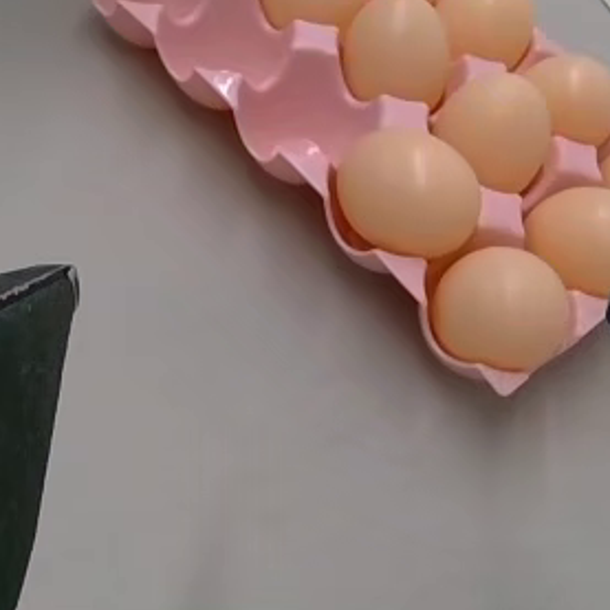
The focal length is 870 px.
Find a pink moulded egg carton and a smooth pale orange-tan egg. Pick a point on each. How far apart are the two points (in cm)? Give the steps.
Pink moulded egg carton: pixel (223, 53), depth ~ 32.7 cm
Smooth pale orange-tan egg: pixel (410, 194), depth ~ 26.4 cm
Difference across the image ~ 8.4 cm
Depth difference = 32.7 - 26.4 = 6.3 cm
Straight-line distance = sqrt(difference across the image**2 + depth difference**2) = sqrt(8.4**2 + 6.3**2) = 10.5 cm
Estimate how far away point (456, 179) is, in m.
0.272
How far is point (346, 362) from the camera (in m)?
0.269
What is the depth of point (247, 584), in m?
0.219
